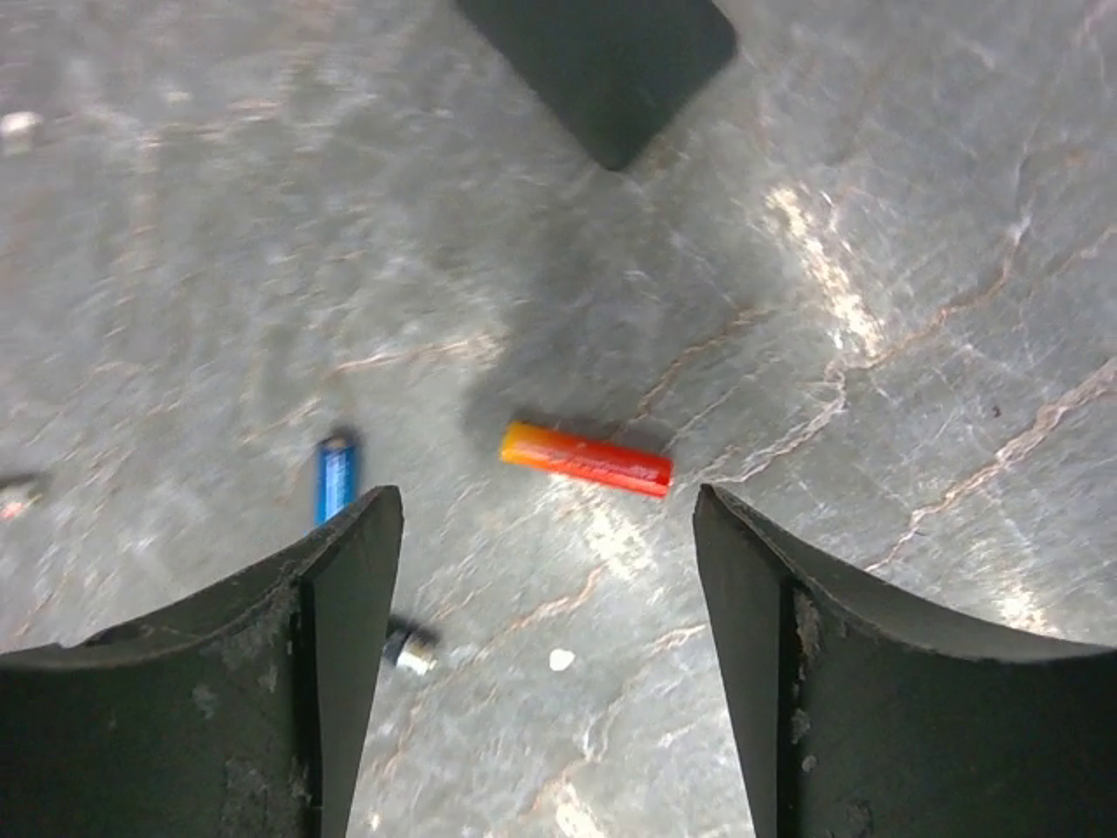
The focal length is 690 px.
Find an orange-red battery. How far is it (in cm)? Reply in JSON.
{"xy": [533, 446], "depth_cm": 16.9}
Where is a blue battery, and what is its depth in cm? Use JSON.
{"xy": [339, 463], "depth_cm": 18.0}
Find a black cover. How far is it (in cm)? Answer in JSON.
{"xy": [615, 65], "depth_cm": 14.4}
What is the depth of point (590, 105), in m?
0.147
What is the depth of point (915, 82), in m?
0.140
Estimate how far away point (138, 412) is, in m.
0.195
